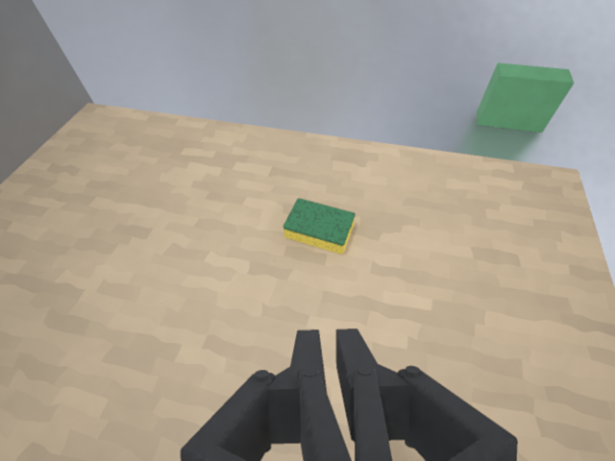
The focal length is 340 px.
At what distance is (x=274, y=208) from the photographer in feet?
1.676

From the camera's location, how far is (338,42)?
85.64 inches

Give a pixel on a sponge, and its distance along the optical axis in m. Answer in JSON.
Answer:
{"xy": [319, 225], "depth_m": 0.456}

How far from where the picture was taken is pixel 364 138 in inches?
63.12

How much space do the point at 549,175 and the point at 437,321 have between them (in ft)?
1.084

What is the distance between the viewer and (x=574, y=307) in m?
0.405

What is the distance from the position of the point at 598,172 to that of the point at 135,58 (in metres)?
2.565

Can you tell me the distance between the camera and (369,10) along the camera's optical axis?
2455mm

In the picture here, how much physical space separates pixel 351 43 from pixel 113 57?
1.517 meters

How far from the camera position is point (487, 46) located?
2.090m

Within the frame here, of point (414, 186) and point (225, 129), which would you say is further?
point (225, 129)

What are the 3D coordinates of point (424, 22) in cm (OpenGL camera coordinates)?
(80.0, 142.5, -231.0)

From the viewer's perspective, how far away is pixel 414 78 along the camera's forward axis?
1901 mm

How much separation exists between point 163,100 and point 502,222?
1.864 meters

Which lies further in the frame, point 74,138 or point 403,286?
point 74,138

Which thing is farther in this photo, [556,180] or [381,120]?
[381,120]

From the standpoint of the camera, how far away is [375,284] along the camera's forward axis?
43.1 cm

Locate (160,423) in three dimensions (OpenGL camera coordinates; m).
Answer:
(-0.150, -0.197, -0.346)
